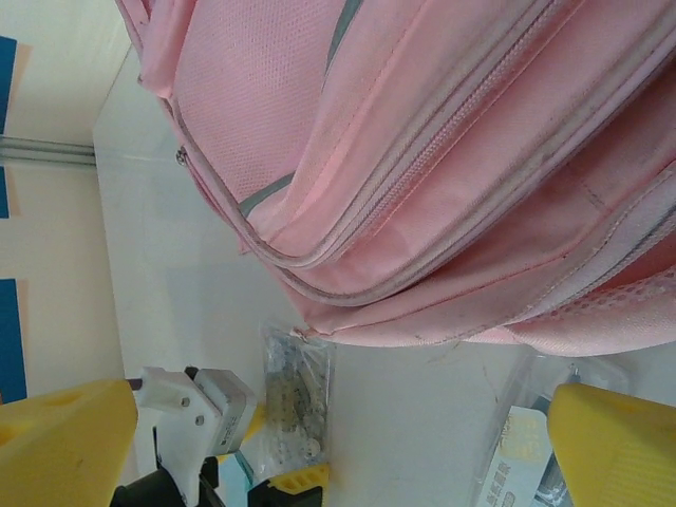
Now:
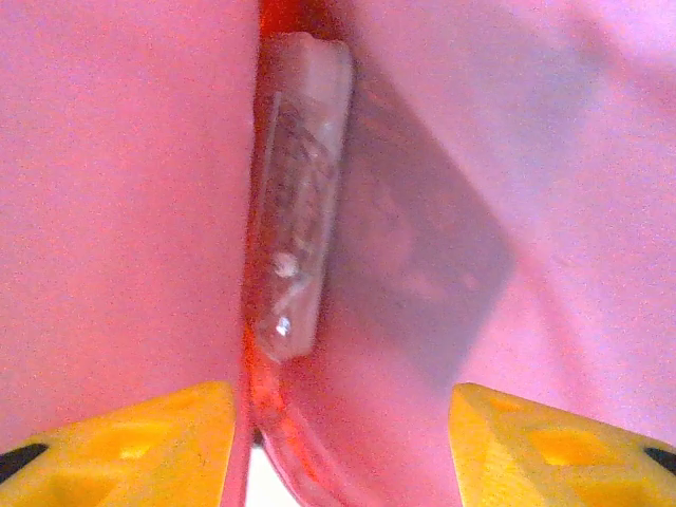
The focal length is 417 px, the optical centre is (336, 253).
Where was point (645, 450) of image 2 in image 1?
on the gripper
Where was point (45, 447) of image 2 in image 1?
on the gripper
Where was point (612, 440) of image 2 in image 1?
on the gripper
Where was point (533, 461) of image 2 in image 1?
on the gripper
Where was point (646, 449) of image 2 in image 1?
on the gripper
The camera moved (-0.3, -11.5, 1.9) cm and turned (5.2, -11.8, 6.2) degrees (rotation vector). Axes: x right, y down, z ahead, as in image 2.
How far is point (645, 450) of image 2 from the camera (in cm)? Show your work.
In image 1: it moves with the camera, so can't triangulate
Depth by eye ≈ 6.5 cm
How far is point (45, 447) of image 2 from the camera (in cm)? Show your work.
In image 1: it moves with the camera, so can't triangulate
Depth by eye ≈ 6.4 cm
